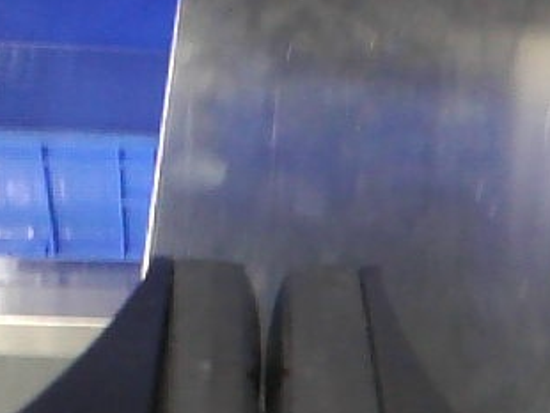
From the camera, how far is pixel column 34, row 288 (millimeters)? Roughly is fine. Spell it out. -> Eight hundred fifteen millimetres.
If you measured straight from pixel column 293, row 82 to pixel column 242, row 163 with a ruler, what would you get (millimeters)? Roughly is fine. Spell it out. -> Sixty millimetres.
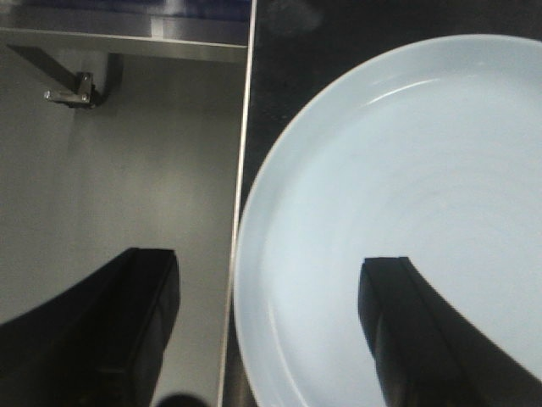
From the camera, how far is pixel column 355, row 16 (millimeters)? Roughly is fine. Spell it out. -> One hundred ninety-one millimetres.
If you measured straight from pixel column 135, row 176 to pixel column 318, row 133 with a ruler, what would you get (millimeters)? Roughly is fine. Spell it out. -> Nine hundred forty-three millimetres.
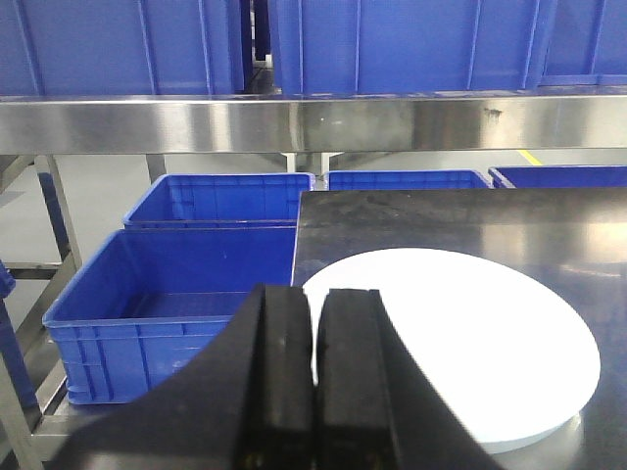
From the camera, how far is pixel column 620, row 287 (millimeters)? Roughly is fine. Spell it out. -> Three hundred seventy-seven millimetres.
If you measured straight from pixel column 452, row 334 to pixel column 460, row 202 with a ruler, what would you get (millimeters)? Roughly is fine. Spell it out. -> Two hundred twenty millimetres.
